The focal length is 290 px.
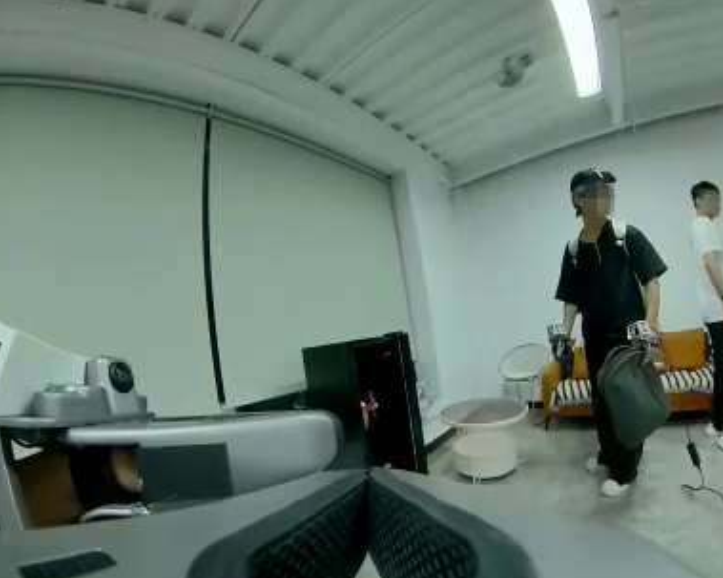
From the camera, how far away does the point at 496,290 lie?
306.3cm

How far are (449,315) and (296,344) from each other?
62.62 inches

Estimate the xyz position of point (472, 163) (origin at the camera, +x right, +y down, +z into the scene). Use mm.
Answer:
(1288, -1515, 3195)

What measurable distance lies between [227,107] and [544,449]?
3.262 m

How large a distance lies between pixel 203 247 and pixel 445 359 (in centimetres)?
210.7

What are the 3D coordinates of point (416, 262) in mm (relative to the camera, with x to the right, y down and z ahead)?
(505, -250, 2620)

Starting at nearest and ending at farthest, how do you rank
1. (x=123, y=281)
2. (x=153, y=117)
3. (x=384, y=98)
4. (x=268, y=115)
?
(x=123, y=281), (x=153, y=117), (x=268, y=115), (x=384, y=98)

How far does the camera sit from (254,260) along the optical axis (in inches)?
65.25

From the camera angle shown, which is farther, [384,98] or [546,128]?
[546,128]

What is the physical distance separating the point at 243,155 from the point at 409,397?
1.788m

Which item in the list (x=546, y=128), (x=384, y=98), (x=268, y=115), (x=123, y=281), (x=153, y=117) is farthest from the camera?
(x=546, y=128)

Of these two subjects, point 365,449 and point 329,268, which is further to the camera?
point 329,268

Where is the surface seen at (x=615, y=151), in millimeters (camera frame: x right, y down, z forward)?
(2516, -1470, 2223)

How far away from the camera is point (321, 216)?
211.5 cm

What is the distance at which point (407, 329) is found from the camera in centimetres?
255.0

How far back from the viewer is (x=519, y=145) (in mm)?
2795

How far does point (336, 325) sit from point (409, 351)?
671 mm

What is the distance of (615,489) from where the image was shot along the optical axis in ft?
3.326

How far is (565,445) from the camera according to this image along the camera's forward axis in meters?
1.689

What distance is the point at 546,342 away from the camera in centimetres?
266.5

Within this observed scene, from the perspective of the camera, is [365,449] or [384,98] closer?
[365,449]

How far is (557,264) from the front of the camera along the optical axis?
2654 mm

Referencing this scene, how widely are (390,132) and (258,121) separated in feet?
4.042
